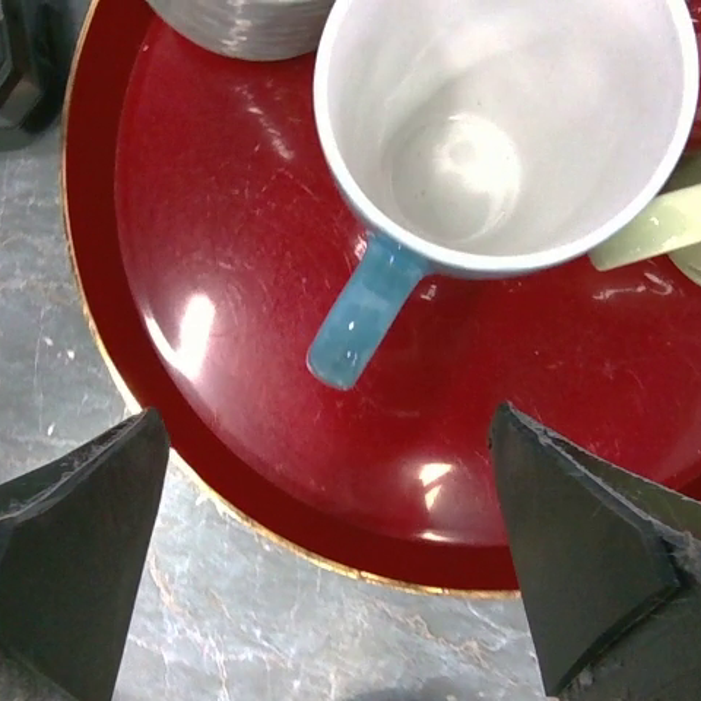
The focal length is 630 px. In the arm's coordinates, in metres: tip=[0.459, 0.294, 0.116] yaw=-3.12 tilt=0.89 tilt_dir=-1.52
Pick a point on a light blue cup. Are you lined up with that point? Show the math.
Light blue cup: at (507, 105)
Spot straight below the gripper: (340, 395)
Gap right in the picture ≈ 0.057 m
Gap up in the picture ≈ 0.099 m
Picture right, in the arm's axes = (cos(yaw), sin(yaw)) = (cos(-3.12), sin(-3.12)) = (-1.000, -0.022)
Picture up, in the arm's axes = (-sin(yaw), cos(yaw)) = (0.022, -1.000)
Move = gap right × picture right + gap up × picture up = 0.057 × (-1.000, -0.022) + 0.099 × (0.022, -1.000) = (-0.055, -0.100) m
Target = tip + move = (0.459, 0.294) + (-0.055, -0.100) = (0.404, 0.194) m
Distance to move = √((-0.055)² + (-0.100)²) = 0.114 m
Lined up (within 0.02 m)? 0.114 ≥ 0.02, so no
